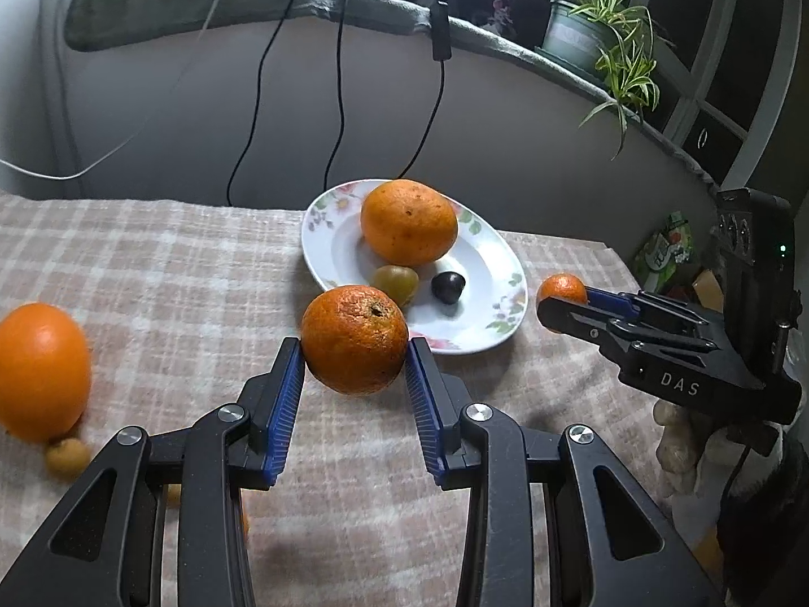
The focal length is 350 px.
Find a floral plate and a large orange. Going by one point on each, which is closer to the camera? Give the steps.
Floral plate: at (489, 311), depth ~ 23.6 cm
Large orange: at (354, 330), depth ~ 10.4 cm
Comparison: 10.4 < 23.6
Closer: large orange
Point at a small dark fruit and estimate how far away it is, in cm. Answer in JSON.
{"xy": [447, 286], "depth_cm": 24.4}
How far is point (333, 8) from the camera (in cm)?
28.6
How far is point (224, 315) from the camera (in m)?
0.21
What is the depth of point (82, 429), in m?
0.13
